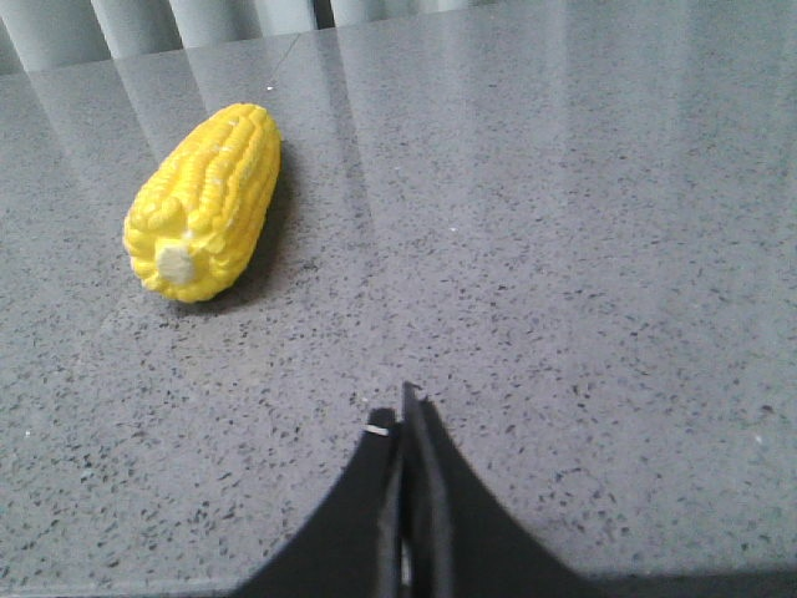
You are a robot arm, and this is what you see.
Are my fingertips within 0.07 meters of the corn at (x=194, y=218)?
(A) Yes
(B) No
B
